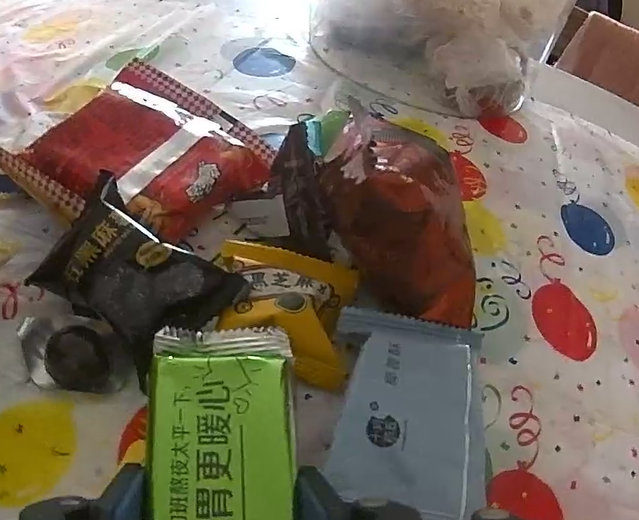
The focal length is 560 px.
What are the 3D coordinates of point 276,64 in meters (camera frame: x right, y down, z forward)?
(-0.027, -0.144, 0.391)

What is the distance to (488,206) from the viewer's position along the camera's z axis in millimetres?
310

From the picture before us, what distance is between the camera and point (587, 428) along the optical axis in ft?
0.704

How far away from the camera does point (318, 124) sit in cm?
31.9

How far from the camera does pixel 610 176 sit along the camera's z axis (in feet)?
1.235

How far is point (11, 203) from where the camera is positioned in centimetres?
24.8

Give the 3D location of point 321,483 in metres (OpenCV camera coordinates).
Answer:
(0.002, 0.051, 0.121)

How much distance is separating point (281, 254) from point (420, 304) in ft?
0.193

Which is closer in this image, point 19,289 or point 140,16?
point 19,289

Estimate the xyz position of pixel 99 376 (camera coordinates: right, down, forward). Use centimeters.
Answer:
(-7.9, 4.1, 18.5)

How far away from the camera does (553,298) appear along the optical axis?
0.267 metres

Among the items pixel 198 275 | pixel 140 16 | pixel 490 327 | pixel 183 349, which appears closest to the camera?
pixel 183 349

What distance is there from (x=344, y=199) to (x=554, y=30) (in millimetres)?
263

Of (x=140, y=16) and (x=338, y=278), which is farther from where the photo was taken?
(x=140, y=16)

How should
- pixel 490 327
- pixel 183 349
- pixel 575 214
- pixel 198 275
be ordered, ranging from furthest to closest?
pixel 575 214
pixel 490 327
pixel 198 275
pixel 183 349

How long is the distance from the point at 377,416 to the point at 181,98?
0.190m

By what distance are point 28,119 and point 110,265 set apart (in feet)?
0.599

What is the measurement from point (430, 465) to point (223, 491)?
75 mm

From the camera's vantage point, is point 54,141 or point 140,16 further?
point 140,16

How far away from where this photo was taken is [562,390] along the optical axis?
22.6cm

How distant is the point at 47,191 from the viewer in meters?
0.215

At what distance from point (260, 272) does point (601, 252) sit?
0.214 metres

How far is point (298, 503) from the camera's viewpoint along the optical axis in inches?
4.88
